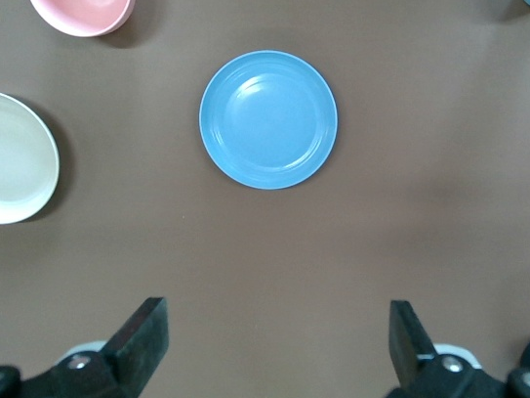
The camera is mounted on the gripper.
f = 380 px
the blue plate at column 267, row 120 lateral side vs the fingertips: left
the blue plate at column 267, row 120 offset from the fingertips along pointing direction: 41.4 cm
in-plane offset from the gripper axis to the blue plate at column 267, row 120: left by 4.4 cm / up by 8.8 cm
